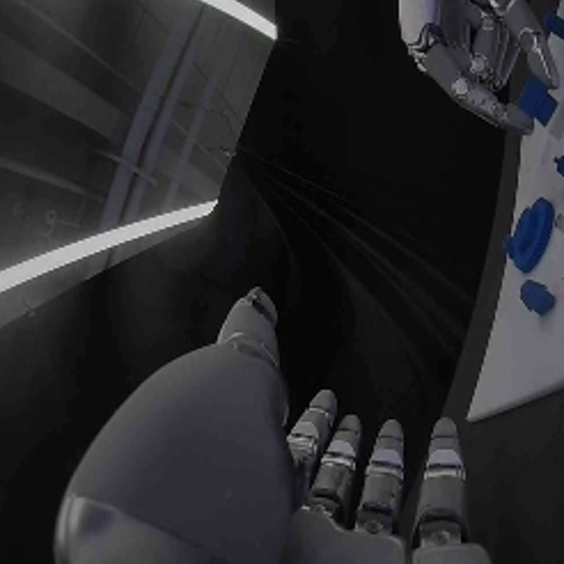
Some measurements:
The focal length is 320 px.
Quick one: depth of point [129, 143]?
2.33 metres
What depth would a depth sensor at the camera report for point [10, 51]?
1.26 metres
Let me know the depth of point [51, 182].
1.91 metres
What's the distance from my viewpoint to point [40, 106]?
1.60 metres
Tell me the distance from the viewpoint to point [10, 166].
1.58 metres
